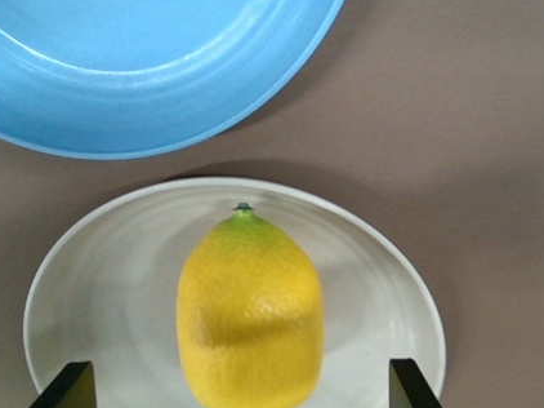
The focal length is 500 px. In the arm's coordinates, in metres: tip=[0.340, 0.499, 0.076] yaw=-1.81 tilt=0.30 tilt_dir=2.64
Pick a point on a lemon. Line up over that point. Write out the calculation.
Lemon: pixel (249, 302)
Spot straight below the gripper: (249, 334)
Gap right in the image ≈ 0.000 m
Gap up in the image ≈ 0.010 m
Image right, in the arm's axes = (cos(yaw), sin(yaw)) = (cos(-1.81), sin(-1.81)) = (-0.237, -0.972)
Image up, in the arm's axes = (-sin(yaw), cos(yaw)) = (0.972, -0.237)
Move = gap right * image right + gap up * image up = 0.000 * (-0.237, -0.972) + 0.010 * (0.972, -0.237) = (0.010, -0.002) m
New position = tip + move = (0.340, 0.499) + (0.010, -0.002) = (0.350, 0.497) m
Length of the move = sqrt(0.010^2 + (-0.002)^2) = 0.010 m
Lined up to begin with (within 0.02 m)? 0.010 < 0.02, so yes
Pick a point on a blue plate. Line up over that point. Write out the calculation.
Blue plate: pixel (102, 16)
Spot straight below the gripper: (249, 334)
Gap right in the image ≈ -0.057 m
Gap up in the image ≈ 0.106 m
Image right, in the arm's axes = (cos(yaw), sin(yaw)) = (cos(-1.81), sin(-1.81)) = (-0.237, -0.972)
Image up, in the arm's axes = (-sin(yaw), cos(yaw)) = (0.972, -0.237)
Move = gap right * image right + gap up * image up = -0.057 * (-0.237, -0.972) + 0.106 * (0.972, -0.237) = (0.117, 0.030) m
New position = tip + move = (0.340, 0.499) + (0.117, 0.030) = (0.457, 0.529) m
Length of the move = sqrt(0.117^2 + 0.030^2) = 0.121 m
Lined up to begin with (within 0.02 m)? 0.121 >= 0.02, so no
